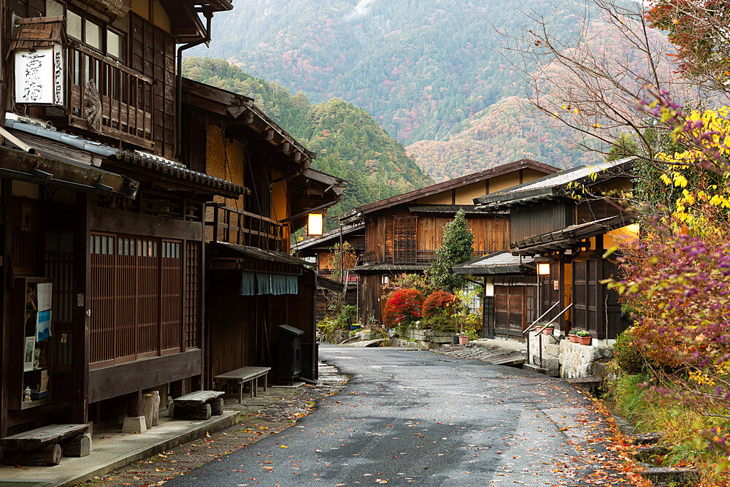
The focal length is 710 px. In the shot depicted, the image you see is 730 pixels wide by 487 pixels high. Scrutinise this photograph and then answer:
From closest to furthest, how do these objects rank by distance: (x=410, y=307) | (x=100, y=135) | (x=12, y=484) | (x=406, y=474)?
(x=12, y=484) < (x=406, y=474) < (x=100, y=135) < (x=410, y=307)

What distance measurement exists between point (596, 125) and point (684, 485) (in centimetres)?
460

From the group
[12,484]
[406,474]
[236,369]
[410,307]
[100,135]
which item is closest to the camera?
[12,484]

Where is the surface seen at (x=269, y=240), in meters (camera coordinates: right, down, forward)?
(-2.77, -0.08, 20.52)

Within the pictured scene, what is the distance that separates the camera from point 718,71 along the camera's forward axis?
909 cm

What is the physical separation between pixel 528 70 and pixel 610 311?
44.4ft

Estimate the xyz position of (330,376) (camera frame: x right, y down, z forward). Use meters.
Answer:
(-1.16, 4.45, 23.80)

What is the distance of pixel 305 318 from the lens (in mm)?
22344

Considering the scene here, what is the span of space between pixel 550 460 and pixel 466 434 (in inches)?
99.5

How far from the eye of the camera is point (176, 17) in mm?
15523

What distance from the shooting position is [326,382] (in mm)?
21828

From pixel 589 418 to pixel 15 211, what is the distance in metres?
11.5

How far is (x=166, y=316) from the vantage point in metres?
13.1

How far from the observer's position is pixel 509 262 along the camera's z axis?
116ft

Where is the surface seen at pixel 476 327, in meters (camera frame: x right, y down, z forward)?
(5.91, 4.46, 37.69)

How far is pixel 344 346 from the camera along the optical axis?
4128 centimetres

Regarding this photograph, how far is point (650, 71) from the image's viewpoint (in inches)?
352

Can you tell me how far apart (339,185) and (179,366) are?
10.6 metres

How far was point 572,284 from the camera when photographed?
76.3ft

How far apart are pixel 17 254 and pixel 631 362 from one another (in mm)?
13047

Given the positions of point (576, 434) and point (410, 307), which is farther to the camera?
point (410, 307)

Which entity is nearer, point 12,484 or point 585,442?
point 12,484

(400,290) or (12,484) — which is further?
(400,290)
